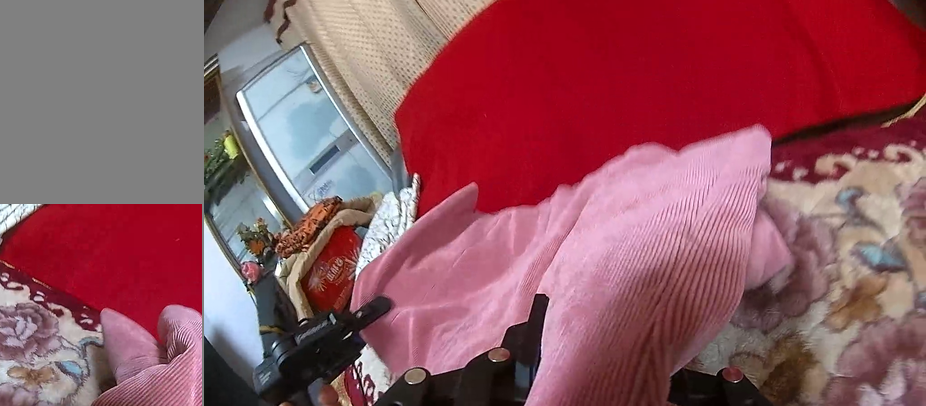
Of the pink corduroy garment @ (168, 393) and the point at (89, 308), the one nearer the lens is the pink corduroy garment @ (168, 393).
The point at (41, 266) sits 49.6 centimeters from the camera.
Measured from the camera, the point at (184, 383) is 8.4 centimeters away.
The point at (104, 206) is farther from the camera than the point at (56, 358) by 26.2 centimeters.
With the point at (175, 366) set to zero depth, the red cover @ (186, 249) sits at 38.0 centimeters.
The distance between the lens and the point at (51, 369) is 24.7 centimeters.
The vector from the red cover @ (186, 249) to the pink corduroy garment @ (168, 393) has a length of 45.7 centimeters.
